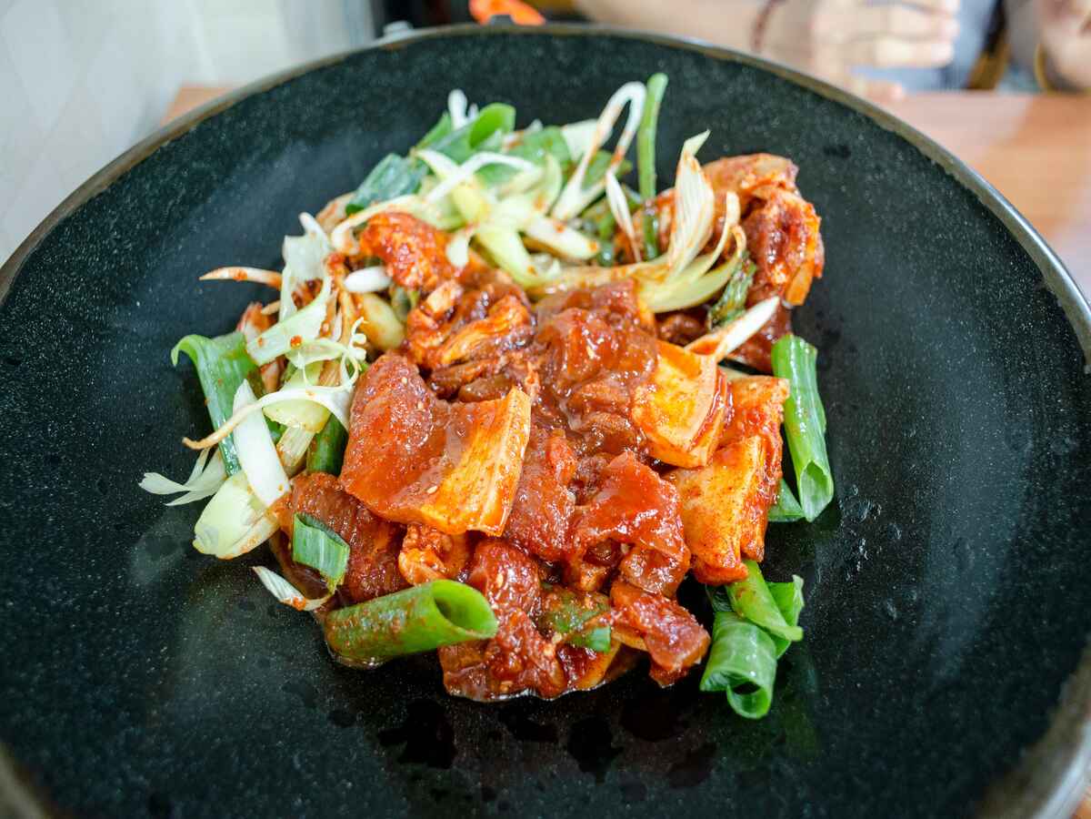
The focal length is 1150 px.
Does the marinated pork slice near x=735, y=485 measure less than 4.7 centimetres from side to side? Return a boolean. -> true
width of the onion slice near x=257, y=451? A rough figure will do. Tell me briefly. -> Roughly 1 centimetre.
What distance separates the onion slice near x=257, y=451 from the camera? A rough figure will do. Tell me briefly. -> It's about 27 centimetres away.
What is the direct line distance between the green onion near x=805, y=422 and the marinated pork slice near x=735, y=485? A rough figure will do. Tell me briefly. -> Straight line: 3 centimetres.
